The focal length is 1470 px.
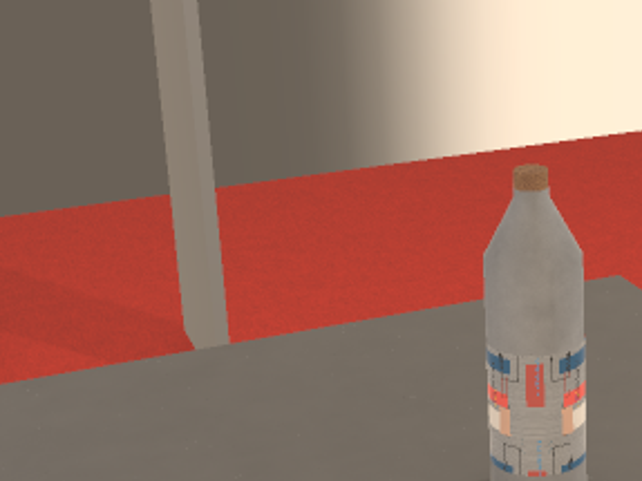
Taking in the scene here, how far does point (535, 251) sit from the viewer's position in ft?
4.071

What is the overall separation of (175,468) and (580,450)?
1.325 feet

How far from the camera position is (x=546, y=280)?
4.070 feet

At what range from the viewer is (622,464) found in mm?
1390

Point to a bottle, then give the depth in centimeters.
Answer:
(535, 354), 126.2 centimeters

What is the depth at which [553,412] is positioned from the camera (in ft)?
4.196

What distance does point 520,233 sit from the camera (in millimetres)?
1247

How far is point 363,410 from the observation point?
1.558 metres

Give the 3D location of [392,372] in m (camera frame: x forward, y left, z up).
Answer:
(1.647, -0.079, -0.147)

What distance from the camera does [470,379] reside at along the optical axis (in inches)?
63.44

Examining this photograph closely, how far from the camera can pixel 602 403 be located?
1522 mm

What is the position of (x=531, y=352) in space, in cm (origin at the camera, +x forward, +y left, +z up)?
(126.2, -18.0, -9.7)
